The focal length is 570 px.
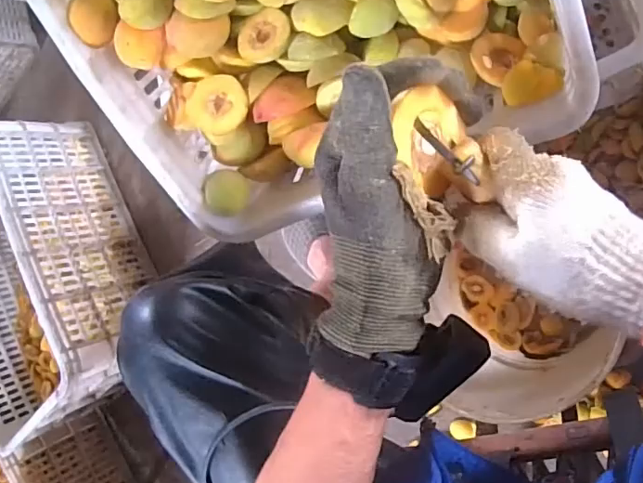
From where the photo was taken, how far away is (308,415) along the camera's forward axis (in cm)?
30.4

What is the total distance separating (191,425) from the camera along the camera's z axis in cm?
41.0

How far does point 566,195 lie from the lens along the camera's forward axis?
249 mm

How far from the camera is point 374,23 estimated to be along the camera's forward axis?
0.424 m

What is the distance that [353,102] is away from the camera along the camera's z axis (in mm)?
266

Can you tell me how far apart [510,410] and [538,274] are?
0.326 metres

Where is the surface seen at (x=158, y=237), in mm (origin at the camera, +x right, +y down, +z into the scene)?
(-301, -14, 1027)

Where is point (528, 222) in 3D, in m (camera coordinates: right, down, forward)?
(0.096, -0.011, 0.256)

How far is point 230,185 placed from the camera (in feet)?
1.643

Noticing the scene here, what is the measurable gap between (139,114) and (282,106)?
0.120 meters

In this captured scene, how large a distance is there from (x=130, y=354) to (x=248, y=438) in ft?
0.374

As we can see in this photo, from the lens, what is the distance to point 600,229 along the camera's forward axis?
0.798ft

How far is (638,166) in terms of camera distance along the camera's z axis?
23.01 inches

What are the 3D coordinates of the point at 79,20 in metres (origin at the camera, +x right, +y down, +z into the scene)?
(-0.200, -0.179, 0.406)

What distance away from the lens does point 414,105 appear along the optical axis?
0.285 m
